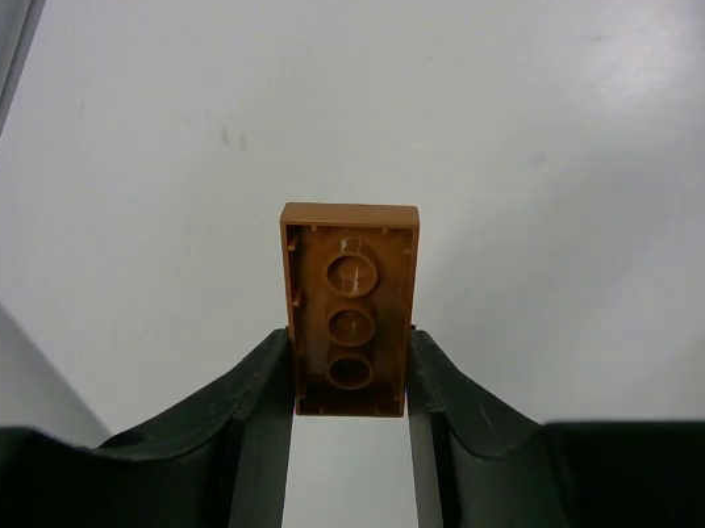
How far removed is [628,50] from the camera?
27.7 centimetres

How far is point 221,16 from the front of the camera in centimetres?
38.6

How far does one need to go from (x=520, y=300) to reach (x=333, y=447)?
201 millimetres

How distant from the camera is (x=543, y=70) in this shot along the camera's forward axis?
298 millimetres

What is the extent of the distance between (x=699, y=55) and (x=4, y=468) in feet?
1.086

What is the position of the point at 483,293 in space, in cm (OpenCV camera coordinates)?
(8.8, 2.0, 34.1)

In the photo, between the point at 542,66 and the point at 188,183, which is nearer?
the point at 542,66

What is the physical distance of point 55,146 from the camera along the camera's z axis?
493 millimetres

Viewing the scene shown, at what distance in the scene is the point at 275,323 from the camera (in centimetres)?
42.3

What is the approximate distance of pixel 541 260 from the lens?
12.59 inches

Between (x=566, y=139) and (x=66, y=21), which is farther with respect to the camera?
(x=66, y=21)

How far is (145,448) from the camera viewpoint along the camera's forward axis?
0.220 feet

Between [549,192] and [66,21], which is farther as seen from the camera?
[66,21]

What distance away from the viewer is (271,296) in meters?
0.419

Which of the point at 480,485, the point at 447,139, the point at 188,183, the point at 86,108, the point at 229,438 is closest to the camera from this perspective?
the point at 480,485

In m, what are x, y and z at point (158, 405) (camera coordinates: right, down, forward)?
(-0.189, 0.138, 0.507)

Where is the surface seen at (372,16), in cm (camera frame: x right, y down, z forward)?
(1.3, -16.0, 33.6)

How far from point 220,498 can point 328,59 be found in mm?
330

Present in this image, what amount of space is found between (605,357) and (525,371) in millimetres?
51

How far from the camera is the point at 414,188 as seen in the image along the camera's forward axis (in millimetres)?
347

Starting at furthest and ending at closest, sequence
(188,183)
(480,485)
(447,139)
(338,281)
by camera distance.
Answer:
(188,183) > (447,139) > (338,281) > (480,485)

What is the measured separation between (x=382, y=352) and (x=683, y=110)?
0.242 m

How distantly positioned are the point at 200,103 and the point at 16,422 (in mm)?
442
